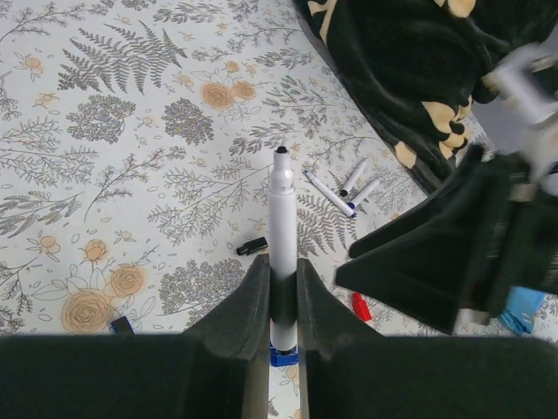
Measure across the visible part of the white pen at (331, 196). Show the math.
Real size ≈ 8.7 cm
Edges: (304, 171), (354, 216)
Size in the image = sqrt((354 - 304)^2 + (216 - 171)^2) = 67 px
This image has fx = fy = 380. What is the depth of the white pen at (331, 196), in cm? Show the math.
Distance = focal length * real size / size in the image = 380 * 8.7 / 67 = 49.3 cm
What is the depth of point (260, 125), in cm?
48.5
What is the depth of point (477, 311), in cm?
22.1
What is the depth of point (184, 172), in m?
0.412
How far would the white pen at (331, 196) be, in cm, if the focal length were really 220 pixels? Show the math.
Distance = focal length * real size / size in the image = 220 * 8.7 / 67 = 28.6 cm
